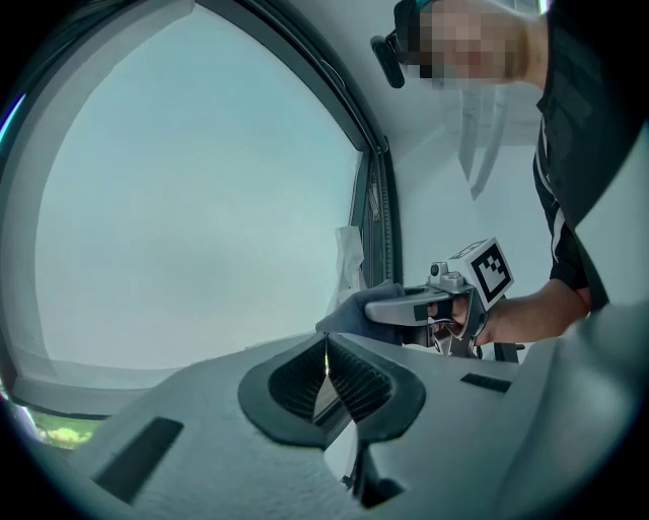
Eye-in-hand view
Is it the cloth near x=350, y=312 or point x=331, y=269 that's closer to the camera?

The cloth near x=350, y=312.

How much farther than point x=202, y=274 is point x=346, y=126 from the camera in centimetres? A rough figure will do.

25 cm.

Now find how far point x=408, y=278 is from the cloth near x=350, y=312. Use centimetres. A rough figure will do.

37 cm.

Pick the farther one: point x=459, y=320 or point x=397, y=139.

Point x=397, y=139.

